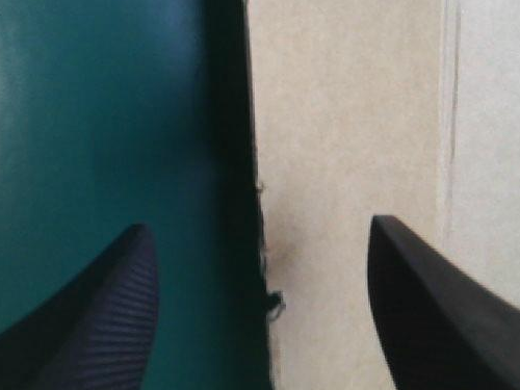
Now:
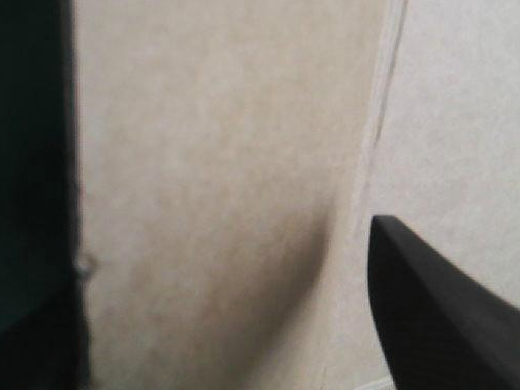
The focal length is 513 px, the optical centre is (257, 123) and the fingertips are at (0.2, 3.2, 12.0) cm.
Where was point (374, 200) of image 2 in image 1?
[459, 205]
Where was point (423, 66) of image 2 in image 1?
[481, 100]
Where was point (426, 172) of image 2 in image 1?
[502, 184]
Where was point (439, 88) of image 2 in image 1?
[499, 116]
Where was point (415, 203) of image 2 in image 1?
[496, 210]
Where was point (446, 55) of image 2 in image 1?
[500, 91]
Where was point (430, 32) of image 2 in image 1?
[481, 75]
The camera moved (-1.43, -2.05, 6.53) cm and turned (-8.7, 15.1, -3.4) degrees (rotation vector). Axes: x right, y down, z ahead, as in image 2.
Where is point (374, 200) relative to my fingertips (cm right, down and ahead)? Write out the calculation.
Same point in image 1: (459, 205)
Lens distortion: small
Corrected for the turn = (459, 205) rotated by (8.7, -15.1, 3.4) degrees = (310, 130)
Parallax in y = 130 - 200 = -70 px
Pixels from centre = 130 - 123 = 7 px
Depth = (focal length * move down - pixels from centre * move ahead) / parallax = (513 * (-2.05) - 7 * 6.53) / (-70) = (-1051.65 - 45.71) / (-70) = -1097.36 / (-70) = 15.7 cm
Right of the camera = (x - centre x) * depth / focal length = (374 - 257) * 15.7 / 513 = 3.6 cm
Down from the camera = (y - centre y) * depth / focal length = (200 - 123) * 15.7 / 513 = 2.4 cm
From the fingertips = (right, down, depth) - fingertips = (3.6, 2.4, 15.7) - (0.2, 3.2, 12.0) = (3.4, -0.8, 3.7) cm
Between the fingers? no
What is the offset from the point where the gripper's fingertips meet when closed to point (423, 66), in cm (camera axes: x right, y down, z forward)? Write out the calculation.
Same point in image 1: (481, 100)
Lens distortion: small
Corrected for the turn = (481, 100) rotated by (8.7, -15.1, 3.4) degrees = (339, 34)
Parallax in x = 339 - 423 = -84 px
Pixels from centre = 339 - 257 = 82 px
Depth = (focal length * move right - pixels from centre * move ahead) / parallax = (513 * (-1.43) - 82 * 6.53) / (-84) = (-733.59 - 535.46) / (-84) = -1269.05 / (-84) = 15.1 cm
Right of the camera = (x - centre x) * depth / focal length = (423 - 257) * 15.1 / 513 = 4.9 cm
Down from the camera = (y - centre y) * depth / focal length = (66 - 123) * 15.1 / 513 = -1.7 cm
From the fingertips = (right, down, depth) - fingertips = (4.9, -1.7, 15.1) - (0.2, 3.2, 12.0) = (4.7, -4.9, 3.1) cm
Between the fingers? no
